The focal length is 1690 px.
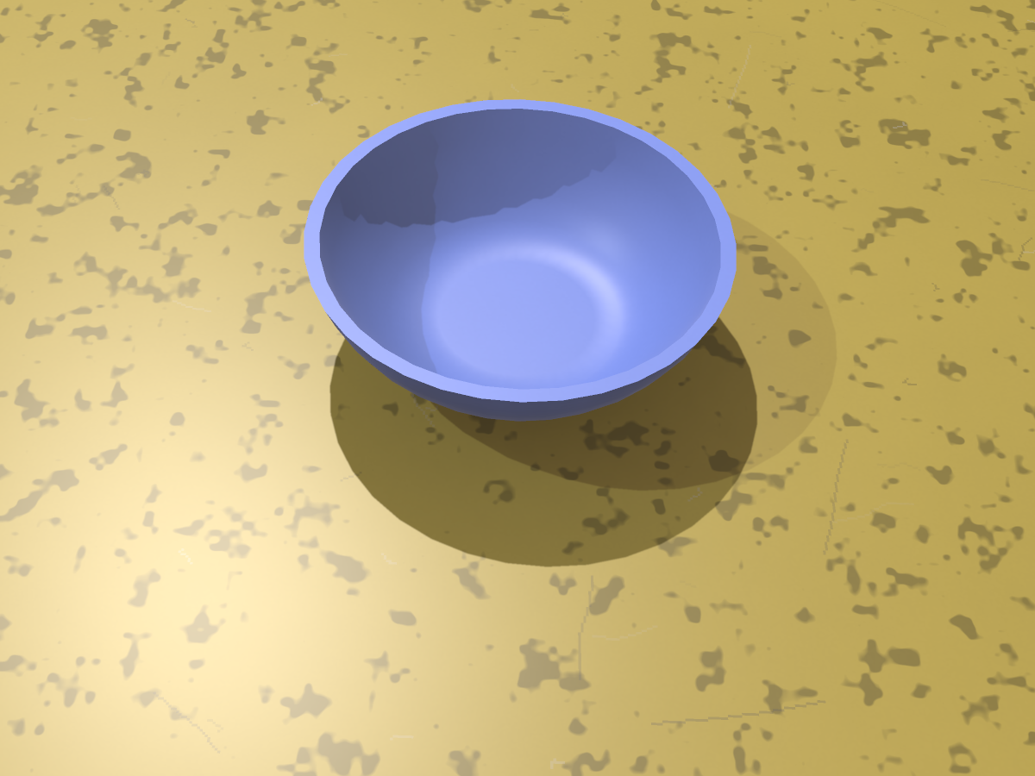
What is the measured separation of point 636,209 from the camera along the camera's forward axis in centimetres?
34.9

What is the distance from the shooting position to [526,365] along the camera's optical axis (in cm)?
33.3

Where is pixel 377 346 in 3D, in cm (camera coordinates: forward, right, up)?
(30.5, -2.5, 0.8)

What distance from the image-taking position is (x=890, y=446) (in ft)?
1.076

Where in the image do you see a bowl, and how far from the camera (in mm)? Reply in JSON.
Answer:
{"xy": [519, 257], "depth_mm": 353}

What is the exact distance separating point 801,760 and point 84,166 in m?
0.202

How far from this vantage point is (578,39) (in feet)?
1.340

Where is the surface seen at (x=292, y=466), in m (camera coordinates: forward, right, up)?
(0.319, -0.042, -0.015)

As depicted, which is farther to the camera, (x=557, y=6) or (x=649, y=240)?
(x=557, y=6)

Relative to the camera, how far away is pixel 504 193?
1.167 feet

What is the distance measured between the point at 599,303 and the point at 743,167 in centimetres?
5.9

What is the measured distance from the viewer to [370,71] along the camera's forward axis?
0.397 m

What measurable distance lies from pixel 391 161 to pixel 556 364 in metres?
0.054

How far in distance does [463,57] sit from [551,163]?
6.1 centimetres

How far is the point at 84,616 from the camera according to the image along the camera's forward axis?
0.969 ft

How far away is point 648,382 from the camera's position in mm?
308

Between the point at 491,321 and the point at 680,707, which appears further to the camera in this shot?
the point at 491,321

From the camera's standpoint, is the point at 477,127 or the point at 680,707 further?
the point at 477,127
